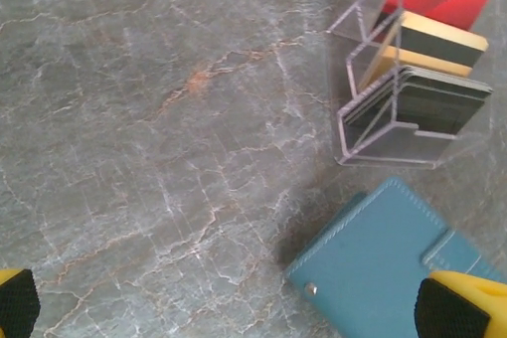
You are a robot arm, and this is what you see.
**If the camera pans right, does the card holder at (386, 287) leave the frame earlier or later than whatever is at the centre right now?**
later

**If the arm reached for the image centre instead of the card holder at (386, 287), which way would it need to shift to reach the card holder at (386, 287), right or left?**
right

